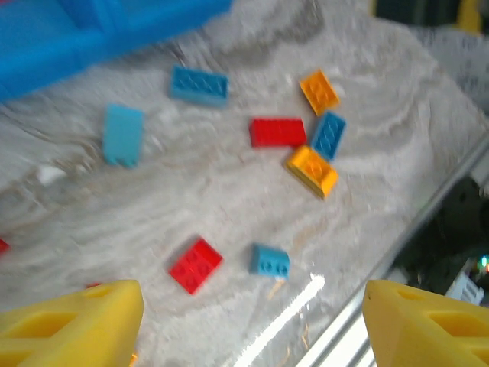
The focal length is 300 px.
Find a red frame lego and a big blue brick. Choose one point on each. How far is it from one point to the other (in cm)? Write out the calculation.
Red frame lego: at (269, 131), depth ≈ 34.6 cm
Big blue brick: at (270, 261), depth ≈ 28.8 cm
Difference in the image plane ≈ 13.5 cm
Depth difference = 34.6 - 28.8 = 5.8 cm
Distance = √(difference in the image plane² + depth difference²) = √(13.5² + 5.8²) = 14.7 cm
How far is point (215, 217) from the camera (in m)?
0.316
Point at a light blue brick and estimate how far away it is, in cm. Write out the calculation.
Location: (123, 134)
Edge pixels: (104, 134), (141, 137)
Span in the image = √((141 - 104)² + (137 - 134)²) = 37 px
Physical span ≈ 3.4 cm
Depth = focal length · physical span / span in the image = 300 · 3.4 / 37 = 27.6 cm
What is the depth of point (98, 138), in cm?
30.6
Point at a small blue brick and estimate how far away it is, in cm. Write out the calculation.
Location: (192, 86)
Edge pixels: (171, 81), (227, 92)
Span in the image = √((227 - 171)² + (92 - 81)²) = 57 px
Physical span ≈ 6.2 cm
Depth = focal length · physical span / span in the image = 300 · 6.2 / 57 = 32.6 cm
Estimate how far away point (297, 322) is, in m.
0.306
